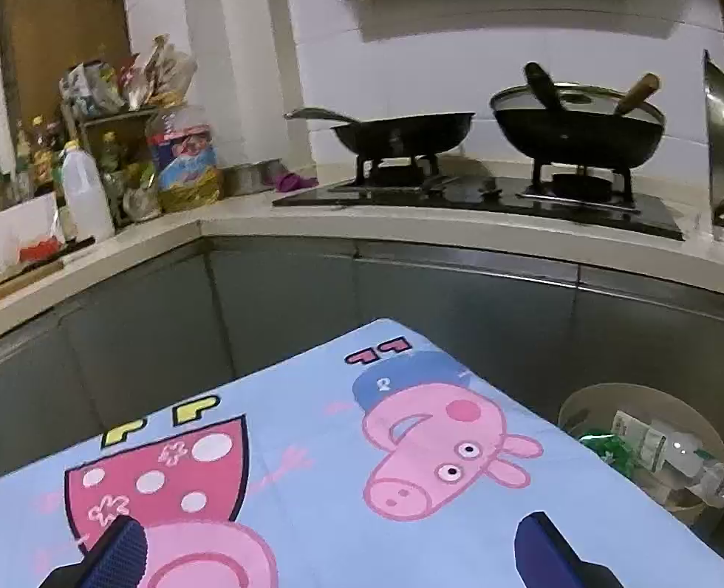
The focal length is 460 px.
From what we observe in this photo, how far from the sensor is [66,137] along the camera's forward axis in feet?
3.559

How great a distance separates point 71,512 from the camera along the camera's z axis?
32.7 cm

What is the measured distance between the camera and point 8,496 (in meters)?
0.343

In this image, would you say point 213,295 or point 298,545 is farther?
point 213,295

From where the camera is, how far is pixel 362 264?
0.796m

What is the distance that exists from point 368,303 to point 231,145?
829 millimetres

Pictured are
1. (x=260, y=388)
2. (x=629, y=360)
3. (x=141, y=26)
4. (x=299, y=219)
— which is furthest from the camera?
(x=141, y=26)

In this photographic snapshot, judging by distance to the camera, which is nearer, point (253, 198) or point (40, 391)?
point (40, 391)

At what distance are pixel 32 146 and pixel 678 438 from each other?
1.634m

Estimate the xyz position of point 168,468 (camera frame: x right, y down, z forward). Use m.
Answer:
(-0.186, 0.163, 0.383)

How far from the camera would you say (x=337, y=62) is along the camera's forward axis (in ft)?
4.102

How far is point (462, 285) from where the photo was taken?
71.0 cm

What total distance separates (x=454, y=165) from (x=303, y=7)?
2.299 ft

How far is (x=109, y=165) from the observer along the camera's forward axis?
114.1 cm

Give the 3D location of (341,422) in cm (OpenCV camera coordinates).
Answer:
(-1.9, 12.6, 43.0)

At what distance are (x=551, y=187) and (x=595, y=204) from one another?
0.133 meters

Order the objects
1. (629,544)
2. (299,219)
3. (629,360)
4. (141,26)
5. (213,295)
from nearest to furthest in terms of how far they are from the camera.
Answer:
(629,544), (629,360), (299,219), (213,295), (141,26)

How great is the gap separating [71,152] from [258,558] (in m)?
1.065

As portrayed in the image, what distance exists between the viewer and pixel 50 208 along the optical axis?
107.4cm

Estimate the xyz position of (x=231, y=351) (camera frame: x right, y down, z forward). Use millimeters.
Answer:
(-320, 137, 1074)

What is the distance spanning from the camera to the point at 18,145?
1.060 metres

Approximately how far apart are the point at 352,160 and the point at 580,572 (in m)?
1.367

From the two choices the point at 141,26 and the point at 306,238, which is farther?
the point at 141,26
